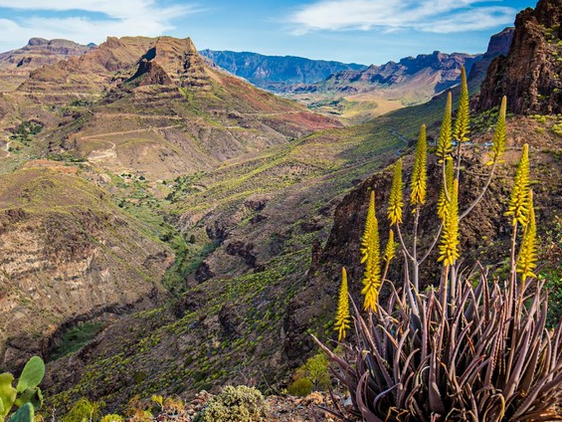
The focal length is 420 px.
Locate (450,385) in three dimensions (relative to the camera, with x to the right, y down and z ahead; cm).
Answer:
(140, 145, 364)

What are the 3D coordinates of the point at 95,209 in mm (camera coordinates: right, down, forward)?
(-31973, -254, 70247)

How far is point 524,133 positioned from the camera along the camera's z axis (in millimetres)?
19660

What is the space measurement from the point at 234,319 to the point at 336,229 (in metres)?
10.1

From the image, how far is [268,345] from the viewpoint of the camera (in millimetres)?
23883

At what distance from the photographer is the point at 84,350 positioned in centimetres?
4099

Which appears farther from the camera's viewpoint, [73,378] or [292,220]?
[292,220]

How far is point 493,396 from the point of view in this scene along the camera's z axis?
11.5ft

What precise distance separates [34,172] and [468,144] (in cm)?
7430

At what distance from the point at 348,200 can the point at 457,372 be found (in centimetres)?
2296

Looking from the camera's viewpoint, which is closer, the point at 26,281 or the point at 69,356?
the point at 69,356

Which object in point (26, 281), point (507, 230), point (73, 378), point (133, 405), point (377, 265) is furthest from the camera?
point (26, 281)

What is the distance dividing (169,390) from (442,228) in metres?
25.1

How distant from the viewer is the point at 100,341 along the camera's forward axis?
1650 inches

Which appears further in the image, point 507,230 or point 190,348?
point 190,348

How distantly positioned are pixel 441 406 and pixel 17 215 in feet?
218

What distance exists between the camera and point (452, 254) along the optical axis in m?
4.34

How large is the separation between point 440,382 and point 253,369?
774 inches

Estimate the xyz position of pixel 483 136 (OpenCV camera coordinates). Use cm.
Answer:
(952, -351, 2047)

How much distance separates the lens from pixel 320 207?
5656 cm

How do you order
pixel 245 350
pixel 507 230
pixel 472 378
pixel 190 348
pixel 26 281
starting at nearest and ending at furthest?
pixel 472 378, pixel 507 230, pixel 245 350, pixel 190 348, pixel 26 281

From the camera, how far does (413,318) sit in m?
4.58

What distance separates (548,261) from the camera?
657 cm
